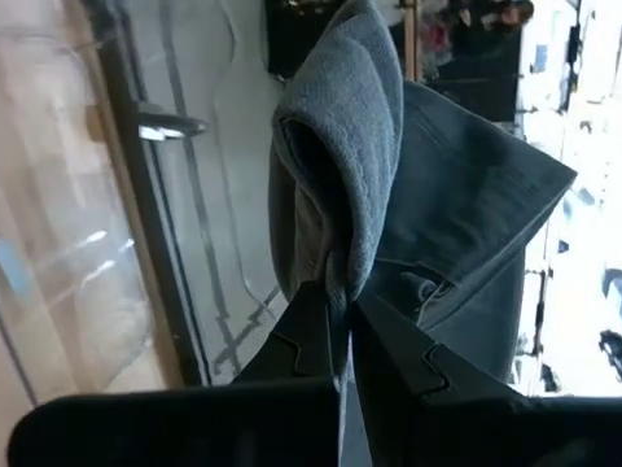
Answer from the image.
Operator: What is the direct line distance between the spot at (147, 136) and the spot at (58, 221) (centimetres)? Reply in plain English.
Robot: The straight-line distance between the spot at (147, 136) and the spot at (58, 221) is 10.8 centimeters.
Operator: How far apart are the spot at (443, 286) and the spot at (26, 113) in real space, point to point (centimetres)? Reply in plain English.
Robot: Measured in 3D, the distance from the spot at (443, 286) to the spot at (26, 113) is 25.1 centimeters.
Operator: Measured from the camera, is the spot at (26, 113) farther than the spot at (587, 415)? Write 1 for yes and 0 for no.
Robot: 1
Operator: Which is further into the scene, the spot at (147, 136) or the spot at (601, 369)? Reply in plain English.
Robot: Ranking the spot at (147, 136) and the spot at (601, 369) by depth, the farther comes out as the spot at (601, 369).
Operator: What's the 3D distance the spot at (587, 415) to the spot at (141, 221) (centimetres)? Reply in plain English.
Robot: The distance of the spot at (587, 415) from the spot at (141, 221) is about 35.0 centimeters.
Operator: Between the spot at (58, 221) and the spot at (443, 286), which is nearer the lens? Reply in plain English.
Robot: The nearer to the camera, of the spot at (443, 286) and the spot at (58, 221), is the spot at (443, 286).
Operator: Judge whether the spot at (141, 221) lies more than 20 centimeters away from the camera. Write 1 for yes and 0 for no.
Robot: 1
